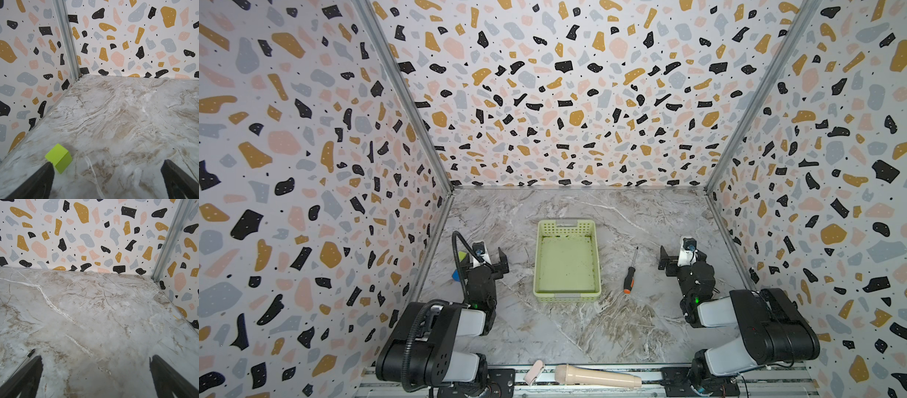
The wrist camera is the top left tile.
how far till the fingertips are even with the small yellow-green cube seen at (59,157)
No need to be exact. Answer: 7 cm
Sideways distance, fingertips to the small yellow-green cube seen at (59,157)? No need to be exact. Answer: 8 cm left
